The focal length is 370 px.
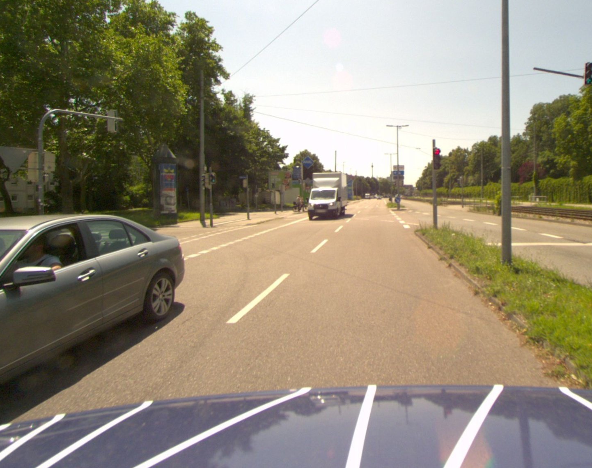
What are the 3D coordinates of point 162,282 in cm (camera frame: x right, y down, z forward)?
(-173, 64, 571)

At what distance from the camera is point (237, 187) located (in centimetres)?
5102

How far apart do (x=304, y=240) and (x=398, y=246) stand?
408 cm

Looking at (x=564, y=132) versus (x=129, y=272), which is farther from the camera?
(x=564, y=132)

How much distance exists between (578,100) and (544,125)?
45.3 ft

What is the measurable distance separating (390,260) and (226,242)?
316 inches

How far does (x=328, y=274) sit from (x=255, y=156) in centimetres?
4788

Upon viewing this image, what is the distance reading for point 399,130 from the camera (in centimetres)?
3624

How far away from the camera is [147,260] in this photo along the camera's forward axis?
517 centimetres

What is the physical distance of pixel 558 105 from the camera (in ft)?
151

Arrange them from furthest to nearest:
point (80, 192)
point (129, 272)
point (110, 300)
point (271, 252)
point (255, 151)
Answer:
point (80, 192)
point (255, 151)
point (271, 252)
point (129, 272)
point (110, 300)

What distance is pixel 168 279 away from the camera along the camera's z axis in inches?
221

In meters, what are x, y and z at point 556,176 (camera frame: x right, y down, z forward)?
(36.88, -8.00, 46.18)

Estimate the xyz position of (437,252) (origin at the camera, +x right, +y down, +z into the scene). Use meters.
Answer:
(3.80, 0.51, 9.51)

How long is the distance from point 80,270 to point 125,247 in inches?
27.2

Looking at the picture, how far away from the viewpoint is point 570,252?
29.5 ft

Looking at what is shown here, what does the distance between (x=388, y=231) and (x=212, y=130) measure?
38942 mm

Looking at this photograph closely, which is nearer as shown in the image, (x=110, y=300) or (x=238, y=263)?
(x=110, y=300)

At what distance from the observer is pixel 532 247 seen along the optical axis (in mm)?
10141

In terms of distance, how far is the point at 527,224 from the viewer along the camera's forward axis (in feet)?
57.8

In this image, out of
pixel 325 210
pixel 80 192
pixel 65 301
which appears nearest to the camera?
pixel 65 301

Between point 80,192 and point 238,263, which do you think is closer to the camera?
point 238,263

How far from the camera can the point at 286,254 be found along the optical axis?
11.5 m
